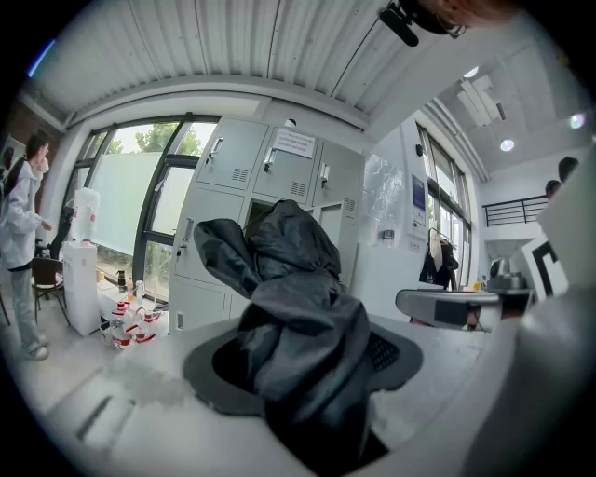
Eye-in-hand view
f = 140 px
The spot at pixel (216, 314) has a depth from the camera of 21 in.
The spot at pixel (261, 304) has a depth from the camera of 3 in.
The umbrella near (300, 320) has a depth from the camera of 3 in.
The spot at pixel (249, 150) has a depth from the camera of 24 in.
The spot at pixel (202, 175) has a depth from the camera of 22 in.
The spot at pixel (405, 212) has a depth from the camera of 54 in.
